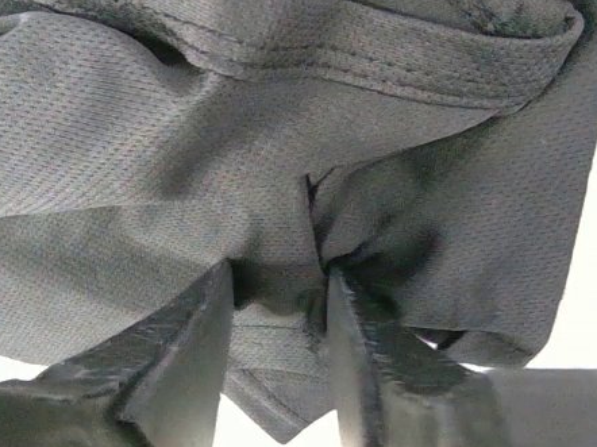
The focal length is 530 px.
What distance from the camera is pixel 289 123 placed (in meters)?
0.107

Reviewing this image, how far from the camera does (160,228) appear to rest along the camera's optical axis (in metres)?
0.137

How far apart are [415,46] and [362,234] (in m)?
0.049

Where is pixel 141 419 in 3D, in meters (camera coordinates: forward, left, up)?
(0.067, 0.020, -0.025)

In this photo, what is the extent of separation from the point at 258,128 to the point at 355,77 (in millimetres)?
22

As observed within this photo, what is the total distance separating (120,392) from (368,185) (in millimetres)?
76

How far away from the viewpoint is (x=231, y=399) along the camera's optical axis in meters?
0.173

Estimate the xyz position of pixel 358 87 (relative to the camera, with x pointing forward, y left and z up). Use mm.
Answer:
(101, -11, 26)

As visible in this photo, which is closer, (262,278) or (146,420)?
(146,420)

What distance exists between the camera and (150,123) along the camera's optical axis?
0.329 feet

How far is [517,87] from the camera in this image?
10.0 centimetres

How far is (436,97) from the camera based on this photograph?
10.0 cm

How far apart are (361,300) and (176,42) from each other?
0.064 meters

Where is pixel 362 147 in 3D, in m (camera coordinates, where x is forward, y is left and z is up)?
(0.110, -0.013, 0.016)

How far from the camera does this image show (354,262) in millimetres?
135

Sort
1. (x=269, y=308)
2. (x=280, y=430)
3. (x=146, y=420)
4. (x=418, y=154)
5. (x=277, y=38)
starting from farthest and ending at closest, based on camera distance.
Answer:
(x=280, y=430) → (x=269, y=308) → (x=418, y=154) → (x=277, y=38) → (x=146, y=420)

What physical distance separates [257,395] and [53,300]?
67 mm

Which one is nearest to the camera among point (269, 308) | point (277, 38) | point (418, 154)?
point (277, 38)

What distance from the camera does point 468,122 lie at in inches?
4.13

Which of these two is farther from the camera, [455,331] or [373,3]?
[455,331]

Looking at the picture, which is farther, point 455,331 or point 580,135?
point 455,331

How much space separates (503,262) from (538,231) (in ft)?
0.034

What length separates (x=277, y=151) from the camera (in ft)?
0.362
